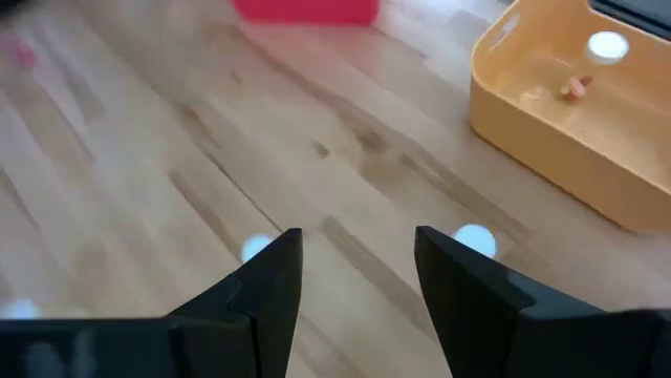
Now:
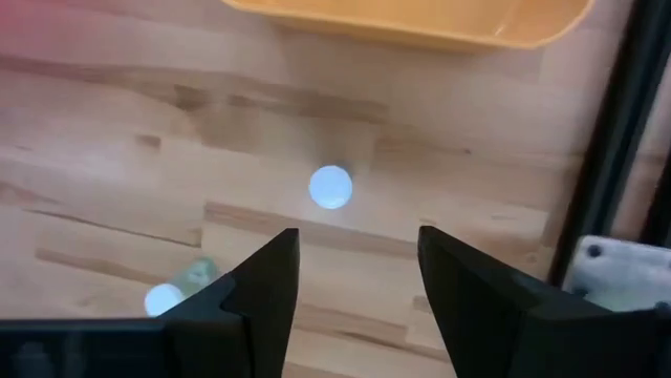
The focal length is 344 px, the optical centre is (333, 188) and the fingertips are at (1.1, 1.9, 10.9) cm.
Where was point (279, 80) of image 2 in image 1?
[449, 165]
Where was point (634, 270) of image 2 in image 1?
out of view
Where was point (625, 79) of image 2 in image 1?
out of view
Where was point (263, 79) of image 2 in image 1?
[438, 159]
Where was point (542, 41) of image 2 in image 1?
out of view
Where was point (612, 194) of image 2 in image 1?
out of view
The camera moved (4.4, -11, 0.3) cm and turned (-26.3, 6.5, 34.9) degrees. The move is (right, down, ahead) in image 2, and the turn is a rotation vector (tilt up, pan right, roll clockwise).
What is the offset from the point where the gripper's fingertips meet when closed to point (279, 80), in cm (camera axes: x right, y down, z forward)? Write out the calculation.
Same point in image 1: (449, 165)
Lens distortion: small
Without the rotation = (449, 165) rotated by (26.3, -6.5, -34.9) degrees = (335, -64)
Shift in y = -64 - 80 = -144 px
Pixels from centre = -64 - 188 = -252 px
Depth = (focal length * move down - pixels from centre * move ahead) / shift = (344 * (-11) - (-252) * 0.3) / (-144) = (-3784 - (-75.6)) / (-144) = -3708.4 / (-144) = 25.8 cm
Right of the camera = (x - centre x) * depth / focal length = (279 - 333) * 25.8 / 344 = -4.0 cm
Down from the camera = (y - centre y) * depth / focal length = (80 - 188) * 25.8 / 344 = -8.1 cm
From the fingertips = (right, down, depth) - fingertips = (-4.0, -8.1, 25.8) - (1.1, 1.9, 10.9) = (-5.1, -10.0, 14.9) cm
Between the fingers? no
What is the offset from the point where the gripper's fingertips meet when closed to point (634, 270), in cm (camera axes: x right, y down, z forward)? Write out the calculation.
Same point in image 1: out of view, so can't triangulate
Estimated depth ~ 23.1 cm
Right of the camera ~ 20.5 cm
Down from the camera ~ 5.6 cm
From the fingertips = (right, down, depth) - fingertips = (20.5, 5.6, 23.1) - (1.1, 1.9, 10.9) = (19.4, 3.7, 12.2) cm
Between the fingers? no
